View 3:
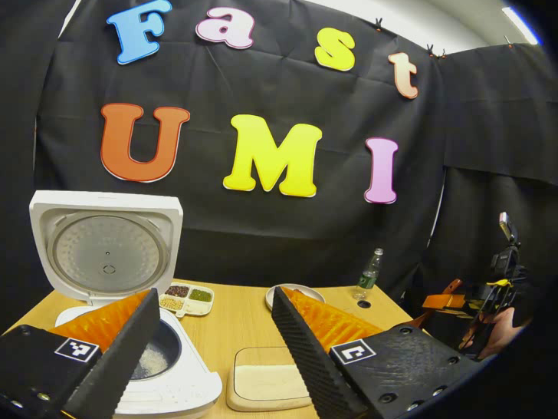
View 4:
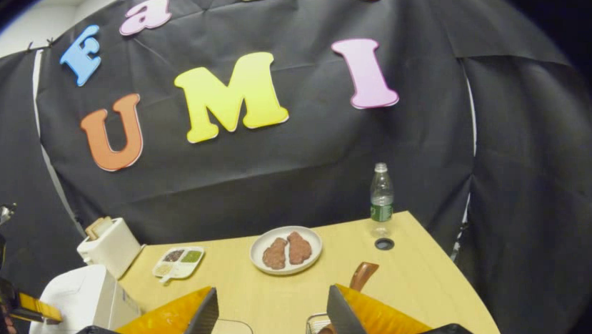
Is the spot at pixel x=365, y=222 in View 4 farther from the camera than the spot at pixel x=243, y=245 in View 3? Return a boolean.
false
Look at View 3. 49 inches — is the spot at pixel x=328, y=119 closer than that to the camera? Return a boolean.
true
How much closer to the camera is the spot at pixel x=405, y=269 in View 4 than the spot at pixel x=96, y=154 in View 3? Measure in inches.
7.2
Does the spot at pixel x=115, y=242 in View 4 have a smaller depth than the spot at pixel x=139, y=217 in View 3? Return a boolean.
false
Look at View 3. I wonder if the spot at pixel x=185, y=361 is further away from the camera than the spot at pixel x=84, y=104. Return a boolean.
false
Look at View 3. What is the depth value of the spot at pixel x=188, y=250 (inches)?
31.7
